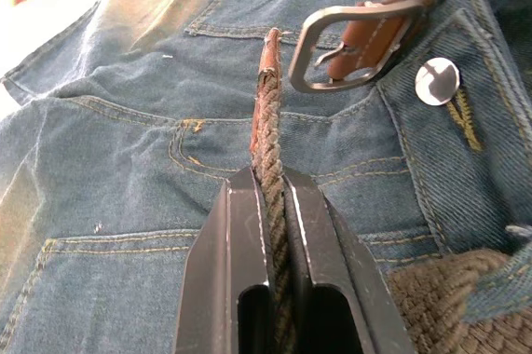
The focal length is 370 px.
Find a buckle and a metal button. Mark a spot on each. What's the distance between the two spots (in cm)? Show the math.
Buckle: at (410, 9), depth ≈ 11.7 cm
Metal button: at (437, 77), depth ≈ 12.0 cm
Difference in the image plane ≈ 2.4 cm
Depth difference = 12.0 - 11.7 = 0.3 cm
Total distance = sqrt(difference in the image plane^2 + depth difference^2) = sqrt(2.4^2 + 0.3^2) = 2.4 cm
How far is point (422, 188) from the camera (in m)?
0.122
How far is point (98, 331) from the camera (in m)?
0.165
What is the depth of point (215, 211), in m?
0.073
